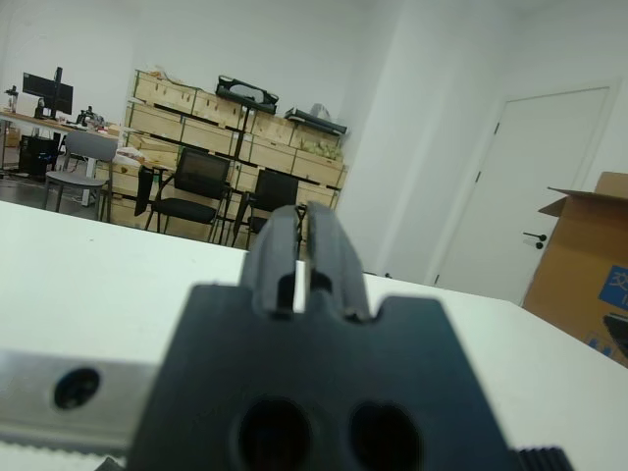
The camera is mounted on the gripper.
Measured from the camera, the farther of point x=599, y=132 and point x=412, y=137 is point x=412, y=137.
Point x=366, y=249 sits 2.91 m from the camera.
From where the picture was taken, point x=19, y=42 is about 3.30 m away.
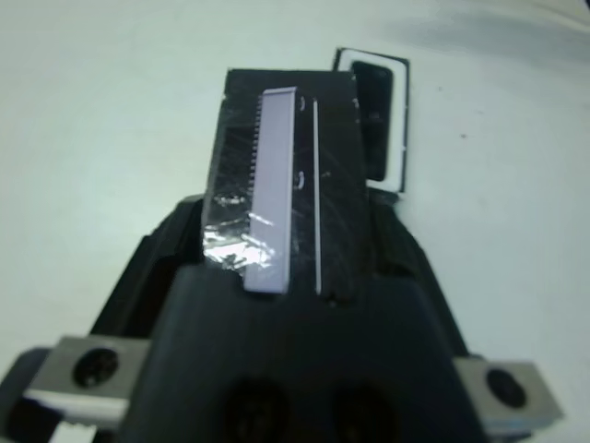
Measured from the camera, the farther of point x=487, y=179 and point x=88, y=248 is point x=487, y=179.
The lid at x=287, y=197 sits 0.09 m from the camera.
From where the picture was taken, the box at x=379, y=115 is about 0.16 m away.
